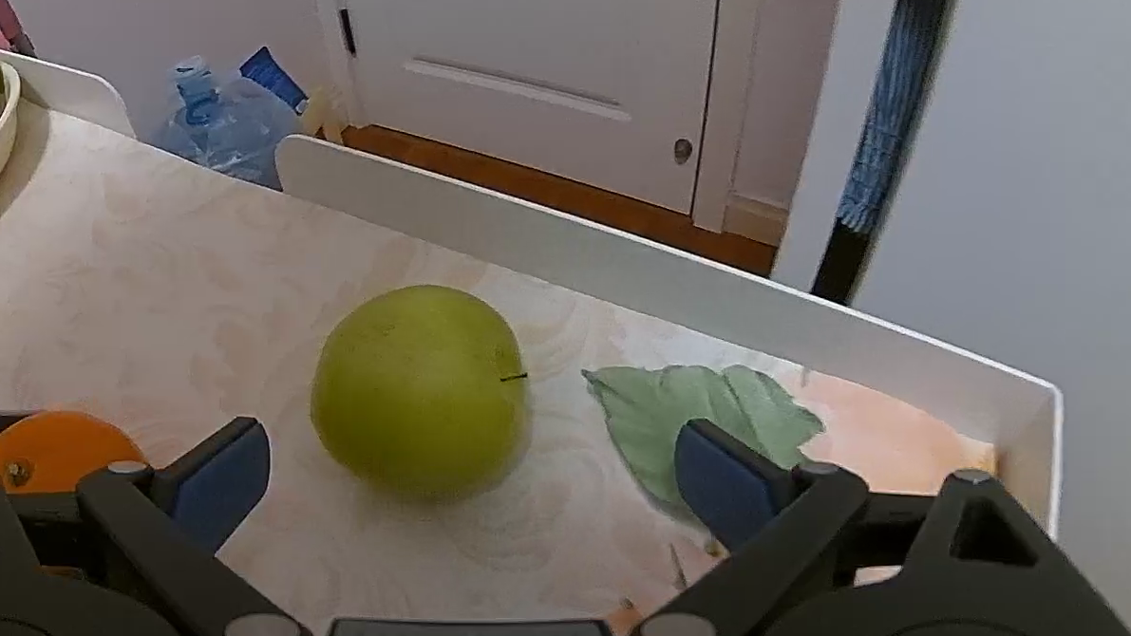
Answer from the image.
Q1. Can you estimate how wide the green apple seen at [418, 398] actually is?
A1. 0.053 m

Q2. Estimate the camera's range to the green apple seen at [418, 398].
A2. 0.158 m

